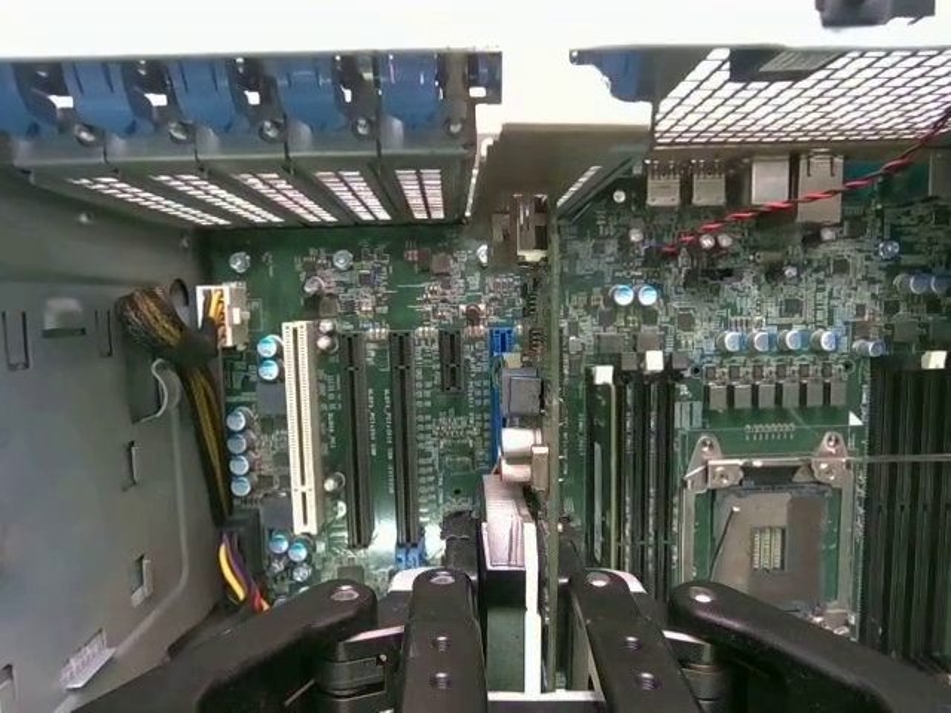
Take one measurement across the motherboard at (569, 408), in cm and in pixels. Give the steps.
Physical span ≈ 27.6 cm
Endpoints: (229, 414), (880, 404)
Apparent span = √((880 - 229)² + (414 - 404)²) = 651 px
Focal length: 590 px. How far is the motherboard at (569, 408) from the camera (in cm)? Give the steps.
Distance from the camera = focal length · physical span / apparent span = 590 · 27.6 / 651 = 25.0 cm
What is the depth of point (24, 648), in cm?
14.0
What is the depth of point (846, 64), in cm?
13.7
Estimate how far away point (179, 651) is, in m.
0.186
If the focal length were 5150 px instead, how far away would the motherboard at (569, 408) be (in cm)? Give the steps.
Distance from the camera = focal length · physical span / apparent span = 5150 · 27.6 / 651 = 218.3 cm
